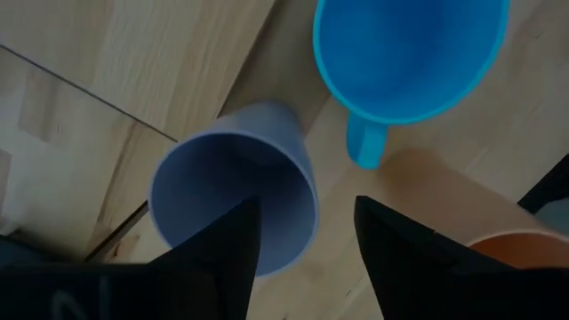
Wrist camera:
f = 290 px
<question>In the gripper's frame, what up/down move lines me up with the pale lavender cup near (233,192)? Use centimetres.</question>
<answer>3.7 centimetres down</answer>
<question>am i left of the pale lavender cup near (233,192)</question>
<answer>no</answer>
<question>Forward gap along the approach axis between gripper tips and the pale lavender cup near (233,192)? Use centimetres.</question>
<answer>~9.3 centimetres</answer>
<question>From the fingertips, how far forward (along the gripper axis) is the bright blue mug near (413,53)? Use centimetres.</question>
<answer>~12.9 centimetres</answer>
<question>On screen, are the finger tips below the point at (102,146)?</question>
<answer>yes</answer>
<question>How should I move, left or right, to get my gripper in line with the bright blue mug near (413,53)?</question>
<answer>right</answer>
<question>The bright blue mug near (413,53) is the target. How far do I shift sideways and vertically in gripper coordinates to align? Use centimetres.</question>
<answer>8.3 centimetres right and 5.9 centimetres up</answer>
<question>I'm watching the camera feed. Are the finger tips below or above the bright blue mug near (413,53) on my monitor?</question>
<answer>below</answer>
